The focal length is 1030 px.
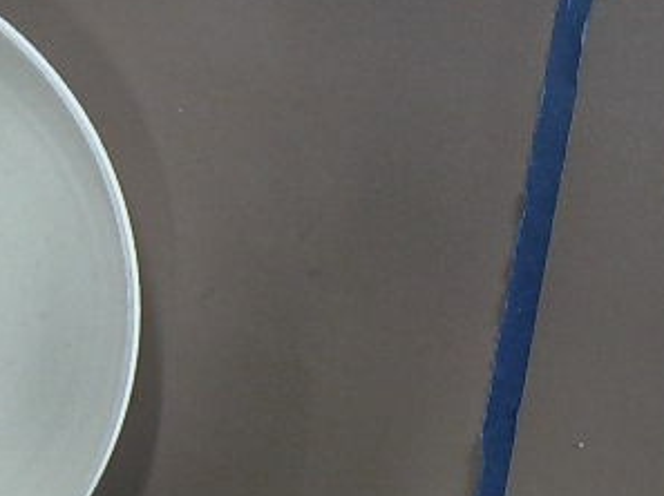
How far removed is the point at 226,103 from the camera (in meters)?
0.32

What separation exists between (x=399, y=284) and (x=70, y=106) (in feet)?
0.35

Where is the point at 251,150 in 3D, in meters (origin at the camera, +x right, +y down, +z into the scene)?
(-0.023, -0.029, 0.320)

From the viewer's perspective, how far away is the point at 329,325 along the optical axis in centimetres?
31.5

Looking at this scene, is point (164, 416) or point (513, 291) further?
point (164, 416)

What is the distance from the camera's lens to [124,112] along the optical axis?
32.9 centimetres

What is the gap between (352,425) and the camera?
1.028 feet

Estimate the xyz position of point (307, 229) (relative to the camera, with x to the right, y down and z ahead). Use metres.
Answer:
(-0.007, -0.006, 0.317)

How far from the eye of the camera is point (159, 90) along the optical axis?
0.33 metres

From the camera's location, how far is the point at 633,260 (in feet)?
0.98

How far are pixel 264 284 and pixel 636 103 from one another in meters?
0.12

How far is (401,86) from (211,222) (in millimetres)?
71

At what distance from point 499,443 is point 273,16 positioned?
0.14 m

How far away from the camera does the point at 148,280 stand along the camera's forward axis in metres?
0.33

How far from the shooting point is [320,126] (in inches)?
12.43

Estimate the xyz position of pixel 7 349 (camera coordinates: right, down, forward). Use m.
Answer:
(-0.097, 0.031, 0.328)

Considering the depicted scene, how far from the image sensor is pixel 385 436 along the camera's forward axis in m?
0.31

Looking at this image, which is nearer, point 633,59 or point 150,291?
point 633,59

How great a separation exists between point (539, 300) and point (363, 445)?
0.07 metres

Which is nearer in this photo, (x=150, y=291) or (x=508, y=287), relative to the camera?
(x=508, y=287)

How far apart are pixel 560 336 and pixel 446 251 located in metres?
0.04
